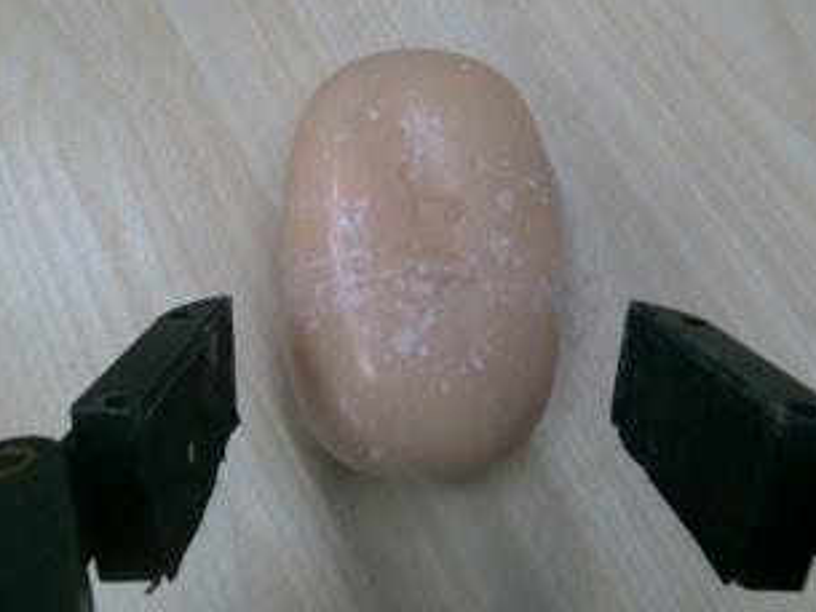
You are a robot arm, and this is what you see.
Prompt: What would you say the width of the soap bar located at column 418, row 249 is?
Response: about 5.6 centimetres

